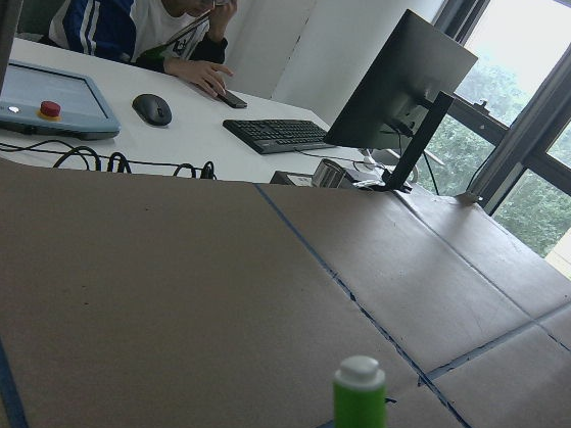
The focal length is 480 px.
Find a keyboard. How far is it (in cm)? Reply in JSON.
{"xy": [275, 135], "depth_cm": 128.3}
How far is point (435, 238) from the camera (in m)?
0.98
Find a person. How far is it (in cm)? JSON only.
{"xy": [152, 20], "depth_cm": 128.5}
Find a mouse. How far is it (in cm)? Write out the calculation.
Location: (152, 110)
Opposite edges: (139, 95), (168, 124)
Span in pixels = √((168 − 139)² + (124 − 95)²) = 41 px
Real span ≈ 8.8 cm
Depth = focal length × real span / span in pixels = 480 × 8.8 / 41 = 103.0 cm
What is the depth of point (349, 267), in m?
0.70
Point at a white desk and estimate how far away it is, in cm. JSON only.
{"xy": [122, 138], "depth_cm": 89.4}
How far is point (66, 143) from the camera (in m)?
0.79
